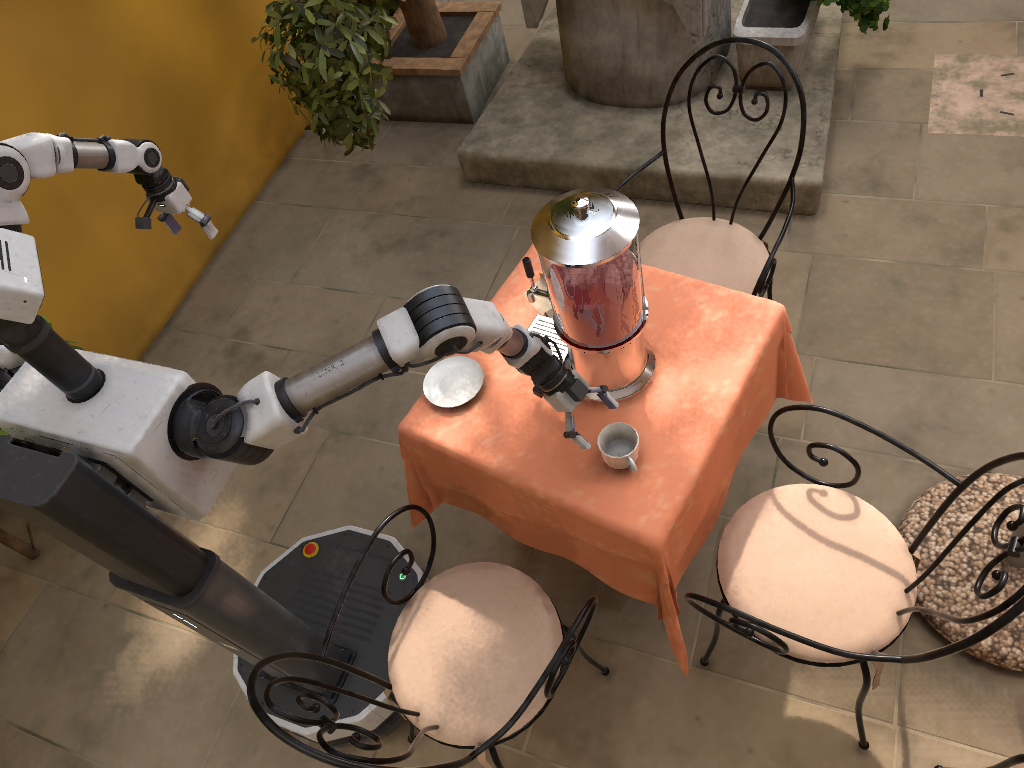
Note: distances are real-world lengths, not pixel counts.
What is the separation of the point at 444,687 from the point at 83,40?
2.585 m

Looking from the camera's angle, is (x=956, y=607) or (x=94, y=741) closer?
(x=956, y=607)

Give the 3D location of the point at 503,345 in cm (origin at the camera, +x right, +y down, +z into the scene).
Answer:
(-1.5, -6.6, 130.9)

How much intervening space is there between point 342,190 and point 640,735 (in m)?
2.668

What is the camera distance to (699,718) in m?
1.962

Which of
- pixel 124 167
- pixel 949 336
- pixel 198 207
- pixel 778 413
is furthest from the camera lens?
pixel 198 207

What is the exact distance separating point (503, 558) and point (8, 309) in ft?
5.233

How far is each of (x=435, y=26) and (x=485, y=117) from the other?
55.8 centimetres

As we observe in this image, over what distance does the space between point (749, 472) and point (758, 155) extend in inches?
50.11

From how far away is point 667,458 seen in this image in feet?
5.153

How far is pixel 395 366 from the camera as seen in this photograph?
1.186 metres

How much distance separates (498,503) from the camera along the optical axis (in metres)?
1.779

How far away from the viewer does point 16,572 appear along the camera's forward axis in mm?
2688

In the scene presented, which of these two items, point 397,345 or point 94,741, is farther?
point 94,741

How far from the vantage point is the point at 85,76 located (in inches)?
108.54

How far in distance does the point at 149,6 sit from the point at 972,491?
3.323 meters

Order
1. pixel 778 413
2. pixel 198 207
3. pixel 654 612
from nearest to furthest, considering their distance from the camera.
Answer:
pixel 778 413 < pixel 654 612 < pixel 198 207

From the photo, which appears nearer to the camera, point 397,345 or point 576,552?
point 397,345

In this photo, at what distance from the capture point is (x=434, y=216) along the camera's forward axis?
10.874 ft

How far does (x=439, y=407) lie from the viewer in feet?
5.807

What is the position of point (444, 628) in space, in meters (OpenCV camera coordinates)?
(-0.155, 0.561, 1.742)

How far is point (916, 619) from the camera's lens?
1.988 meters

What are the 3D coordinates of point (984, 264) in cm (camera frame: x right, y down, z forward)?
(160.4, -40.6, 257.6)
